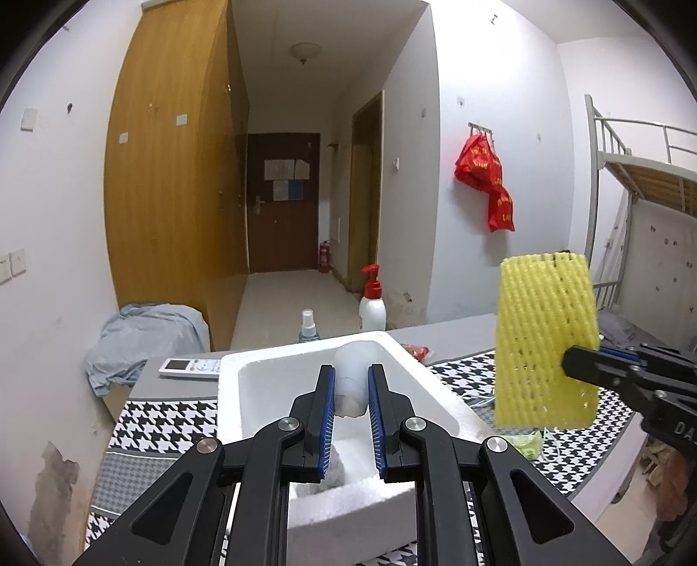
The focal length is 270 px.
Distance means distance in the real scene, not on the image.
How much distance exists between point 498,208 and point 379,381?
1.647m

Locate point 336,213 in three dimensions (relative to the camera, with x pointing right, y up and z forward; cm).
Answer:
(-18.0, 116.3, 337.7)

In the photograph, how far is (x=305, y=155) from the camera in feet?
10.975

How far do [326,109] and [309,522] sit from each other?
13.868 ft

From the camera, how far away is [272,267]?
3801 mm

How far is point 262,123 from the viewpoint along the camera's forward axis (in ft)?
9.853

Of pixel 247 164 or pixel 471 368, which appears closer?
pixel 471 368

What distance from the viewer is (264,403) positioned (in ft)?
0.792

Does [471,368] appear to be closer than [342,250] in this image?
Yes

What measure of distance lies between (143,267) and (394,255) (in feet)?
5.452

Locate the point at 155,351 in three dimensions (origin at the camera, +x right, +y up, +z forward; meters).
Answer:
(-0.802, -0.200, 0.883)

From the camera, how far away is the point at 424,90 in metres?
1.224

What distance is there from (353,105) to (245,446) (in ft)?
10.533

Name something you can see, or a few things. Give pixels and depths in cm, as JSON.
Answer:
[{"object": "houndstooth tablecloth", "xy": [161, 414], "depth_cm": 33.1}, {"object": "white foam box", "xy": [231, 392], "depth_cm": 18.9}, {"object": "sleeve", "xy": [545, 340], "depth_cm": 12.7}, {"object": "remote", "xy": [190, 368], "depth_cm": 43.0}, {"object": "blue cloth", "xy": [144, 340], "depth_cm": 93.6}]

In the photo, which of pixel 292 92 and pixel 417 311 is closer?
pixel 417 311

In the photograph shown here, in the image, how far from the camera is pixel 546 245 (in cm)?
172.7

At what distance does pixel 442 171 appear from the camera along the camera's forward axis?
128.2 centimetres

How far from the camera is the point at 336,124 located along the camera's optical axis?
3050mm
